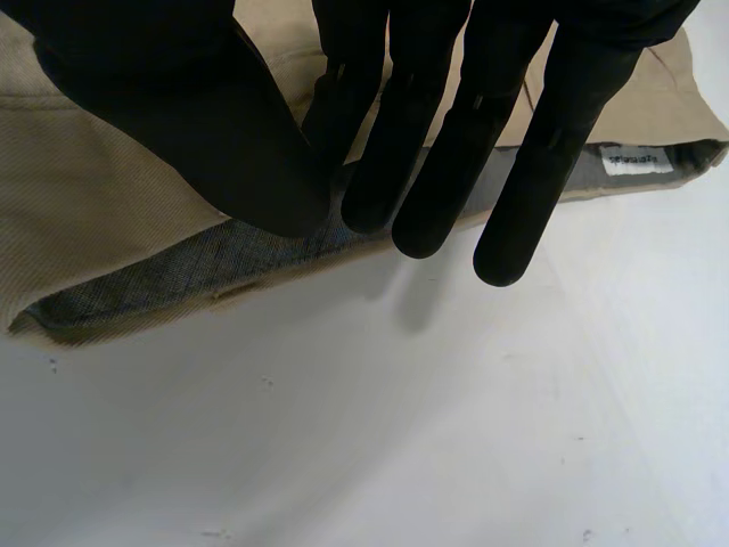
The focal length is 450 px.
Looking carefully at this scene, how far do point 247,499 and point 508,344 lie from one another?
10.7cm

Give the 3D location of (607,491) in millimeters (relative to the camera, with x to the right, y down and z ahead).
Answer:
(98, 88, 176)

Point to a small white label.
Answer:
(638,163)

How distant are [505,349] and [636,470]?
3.20 inches

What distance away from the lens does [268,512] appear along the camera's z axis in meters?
0.12

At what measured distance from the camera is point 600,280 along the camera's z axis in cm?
20.5

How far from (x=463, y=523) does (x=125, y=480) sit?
0.338 feet

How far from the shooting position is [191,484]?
0.12 meters

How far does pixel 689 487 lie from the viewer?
0.20 metres

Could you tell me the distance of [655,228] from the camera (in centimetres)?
23.6

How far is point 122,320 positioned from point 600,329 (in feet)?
0.61

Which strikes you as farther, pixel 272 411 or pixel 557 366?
pixel 557 366

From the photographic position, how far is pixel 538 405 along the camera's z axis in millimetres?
171

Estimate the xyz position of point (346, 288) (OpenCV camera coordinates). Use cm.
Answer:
(-0.4, 0.6, 14.9)

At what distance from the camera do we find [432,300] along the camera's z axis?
16.3cm

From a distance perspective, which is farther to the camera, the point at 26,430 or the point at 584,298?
the point at 584,298

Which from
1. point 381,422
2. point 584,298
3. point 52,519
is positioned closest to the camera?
point 52,519

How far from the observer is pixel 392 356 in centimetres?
15.0
